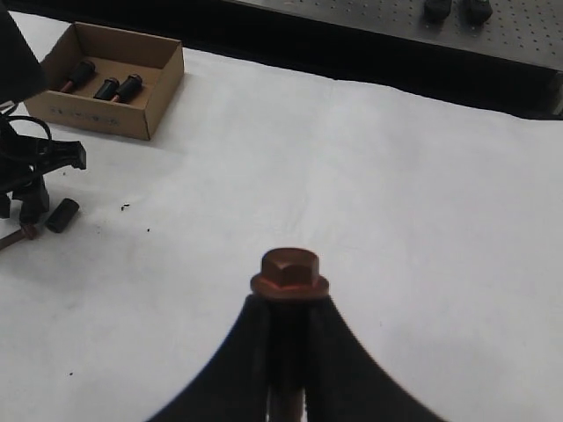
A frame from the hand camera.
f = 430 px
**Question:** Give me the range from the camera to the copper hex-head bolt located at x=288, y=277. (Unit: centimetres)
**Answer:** About 10.3 centimetres.

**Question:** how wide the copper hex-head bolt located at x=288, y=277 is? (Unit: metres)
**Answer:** About 0.016 metres.

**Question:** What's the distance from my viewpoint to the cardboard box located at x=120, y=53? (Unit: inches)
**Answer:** About 23.6 inches.

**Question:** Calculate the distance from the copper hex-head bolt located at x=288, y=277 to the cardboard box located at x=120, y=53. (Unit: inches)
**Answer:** About 23.2 inches.

